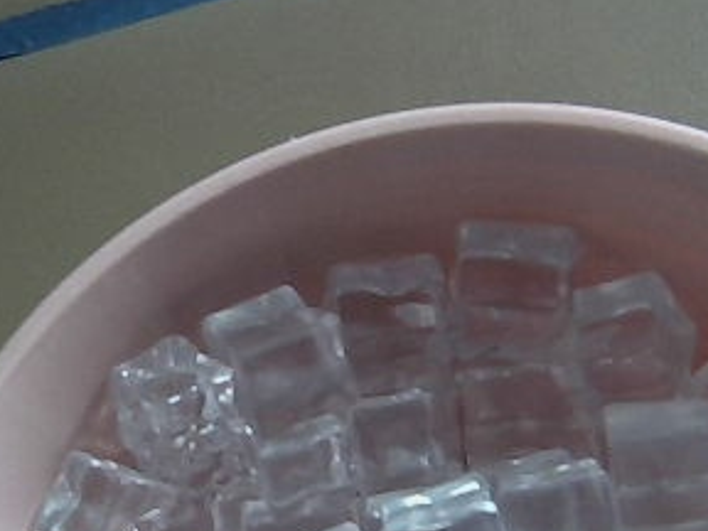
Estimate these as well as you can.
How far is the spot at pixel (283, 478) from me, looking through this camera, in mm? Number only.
222
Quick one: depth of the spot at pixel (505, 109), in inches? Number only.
7.2
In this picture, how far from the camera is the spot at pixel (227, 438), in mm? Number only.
221
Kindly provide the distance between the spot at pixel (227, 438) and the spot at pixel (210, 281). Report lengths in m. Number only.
0.032
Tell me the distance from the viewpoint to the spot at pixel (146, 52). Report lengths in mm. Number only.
286
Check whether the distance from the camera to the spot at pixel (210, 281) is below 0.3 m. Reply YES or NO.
YES
